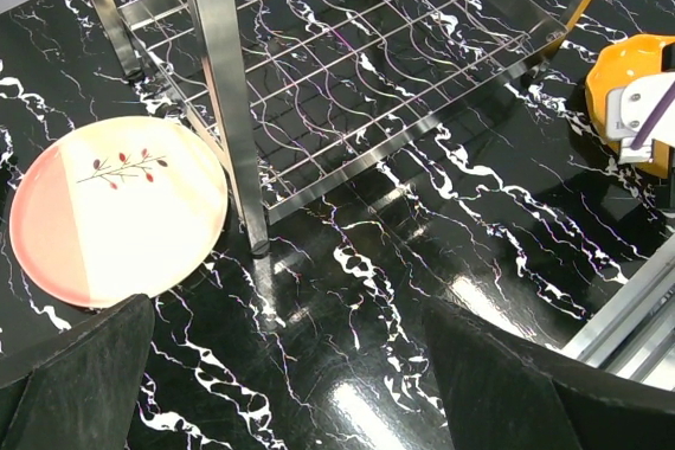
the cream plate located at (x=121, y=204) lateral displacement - Left: 174 millimetres
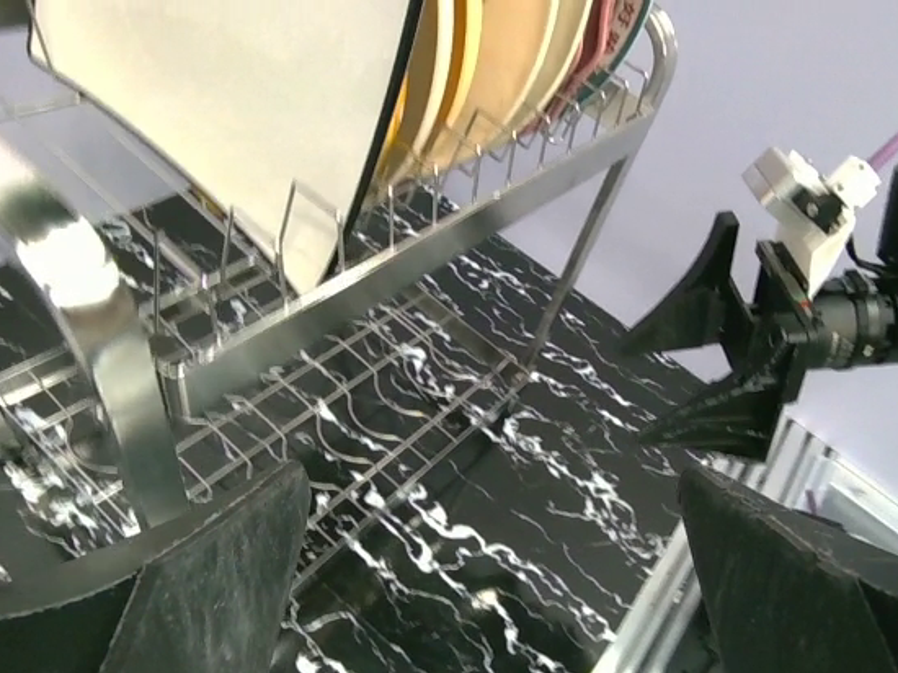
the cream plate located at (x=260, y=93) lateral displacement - Left: 98 millimetres
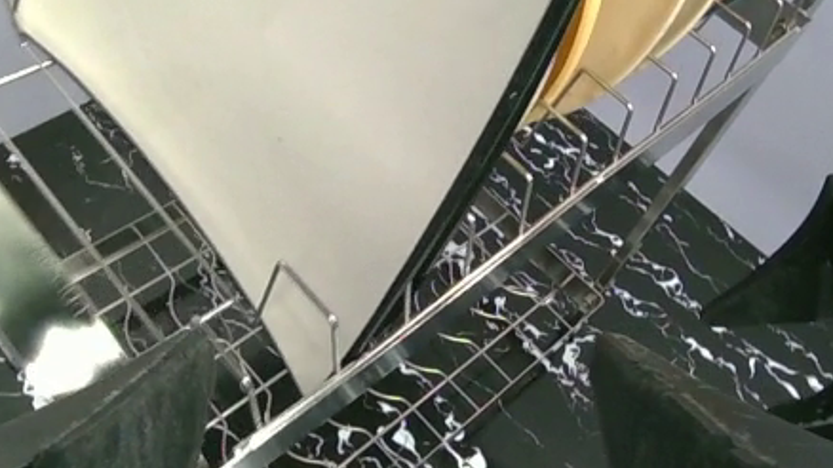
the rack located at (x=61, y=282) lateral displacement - Left: 83 millimetres
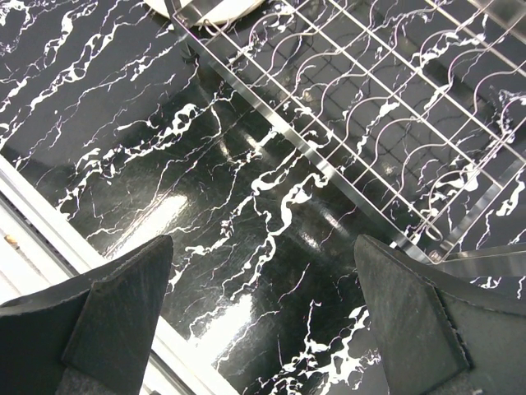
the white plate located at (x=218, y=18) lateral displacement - Left: 59 millimetres
